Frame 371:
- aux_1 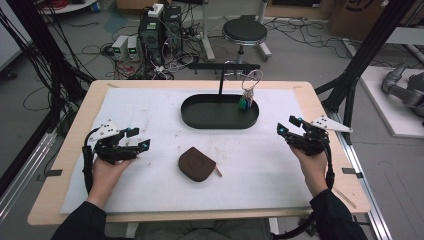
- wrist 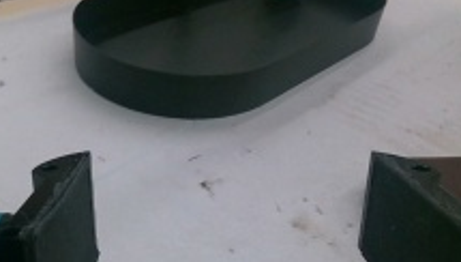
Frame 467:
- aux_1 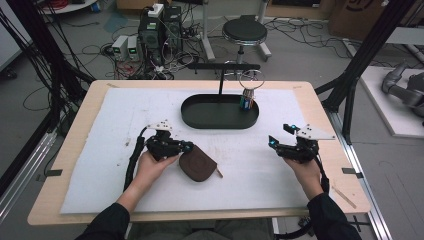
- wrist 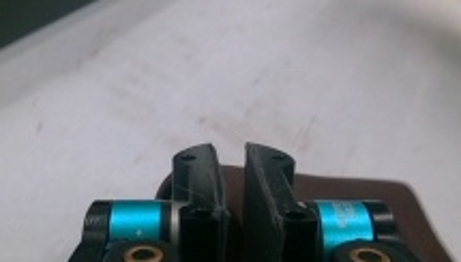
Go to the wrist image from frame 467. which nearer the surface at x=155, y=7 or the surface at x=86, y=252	The surface at x=86, y=252
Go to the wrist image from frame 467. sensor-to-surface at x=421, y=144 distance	0.26 m
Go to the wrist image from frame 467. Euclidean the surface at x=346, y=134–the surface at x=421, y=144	0.05 m
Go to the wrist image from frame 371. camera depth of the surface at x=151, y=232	0.21 m
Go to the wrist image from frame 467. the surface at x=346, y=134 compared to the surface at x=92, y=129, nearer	The surface at x=92, y=129
